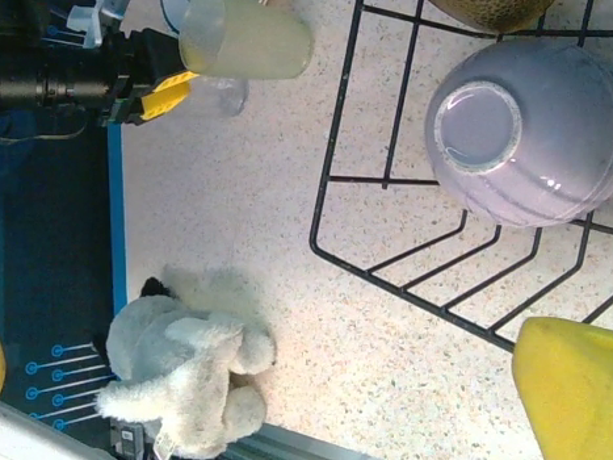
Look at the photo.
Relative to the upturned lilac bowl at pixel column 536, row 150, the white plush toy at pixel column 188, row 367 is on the left in the image.
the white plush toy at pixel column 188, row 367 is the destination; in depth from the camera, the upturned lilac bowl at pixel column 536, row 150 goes farther
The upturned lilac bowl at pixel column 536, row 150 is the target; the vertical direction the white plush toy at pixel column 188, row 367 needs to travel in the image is up.
